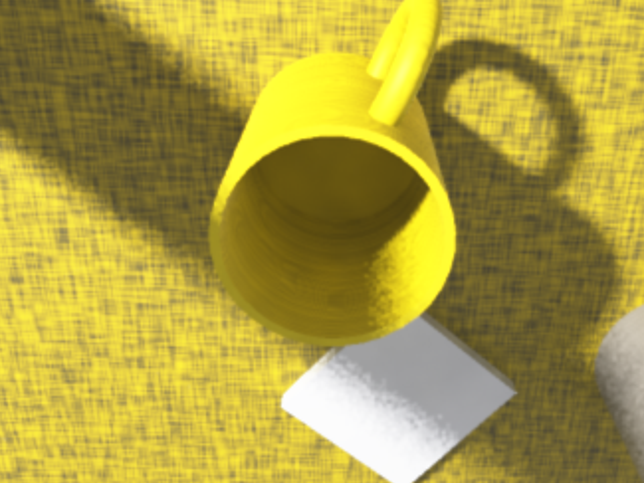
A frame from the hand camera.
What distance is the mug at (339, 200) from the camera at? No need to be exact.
about 13 inches
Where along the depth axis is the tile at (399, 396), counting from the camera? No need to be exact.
about 14 inches
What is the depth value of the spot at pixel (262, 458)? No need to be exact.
about 15 inches
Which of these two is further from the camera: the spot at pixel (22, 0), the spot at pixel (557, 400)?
the spot at pixel (557, 400)
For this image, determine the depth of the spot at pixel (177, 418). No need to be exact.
about 15 inches
